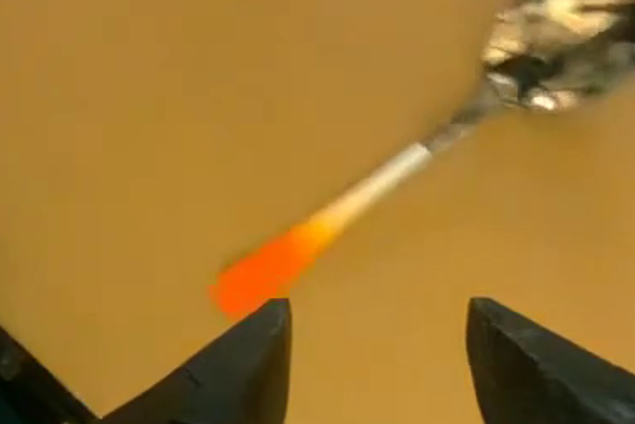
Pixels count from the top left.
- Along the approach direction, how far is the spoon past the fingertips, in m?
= 0.058
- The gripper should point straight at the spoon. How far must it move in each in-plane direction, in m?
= 0.053 right and 0.058 up
